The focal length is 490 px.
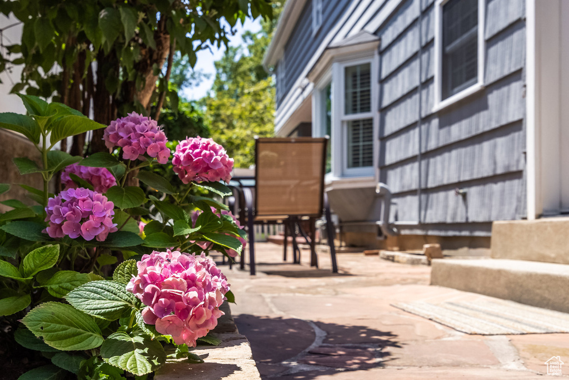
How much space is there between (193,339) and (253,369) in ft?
0.60

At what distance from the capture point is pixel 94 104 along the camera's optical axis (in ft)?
6.90

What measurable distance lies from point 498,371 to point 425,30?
180 inches

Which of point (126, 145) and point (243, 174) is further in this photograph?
point (243, 174)

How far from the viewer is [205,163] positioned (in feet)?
4.91

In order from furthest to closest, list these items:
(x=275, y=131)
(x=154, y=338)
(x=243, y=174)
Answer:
1. (x=275, y=131)
2. (x=243, y=174)
3. (x=154, y=338)

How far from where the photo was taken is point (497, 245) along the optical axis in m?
3.37

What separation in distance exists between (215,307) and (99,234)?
414 mm

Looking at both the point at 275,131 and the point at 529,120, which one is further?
the point at 275,131

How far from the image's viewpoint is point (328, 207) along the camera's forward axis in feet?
13.3

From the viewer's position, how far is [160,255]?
101cm

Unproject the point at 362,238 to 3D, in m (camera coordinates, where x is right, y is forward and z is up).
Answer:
(1.15, 7.27, -0.72)

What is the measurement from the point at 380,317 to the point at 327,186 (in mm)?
5116

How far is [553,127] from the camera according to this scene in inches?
128

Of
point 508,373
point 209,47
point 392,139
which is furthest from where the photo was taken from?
point 392,139

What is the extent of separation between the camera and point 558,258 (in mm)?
2746

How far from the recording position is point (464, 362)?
1547 millimetres

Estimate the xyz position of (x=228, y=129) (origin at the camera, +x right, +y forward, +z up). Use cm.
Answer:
(-225, 1961, 241)

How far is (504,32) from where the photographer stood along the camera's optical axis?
3.82 m

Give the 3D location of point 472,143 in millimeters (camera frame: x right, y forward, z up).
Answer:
(1680, 4395, 417)

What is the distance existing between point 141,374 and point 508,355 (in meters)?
1.23

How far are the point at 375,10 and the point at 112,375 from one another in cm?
672

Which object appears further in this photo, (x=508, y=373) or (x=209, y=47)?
(x=209, y=47)
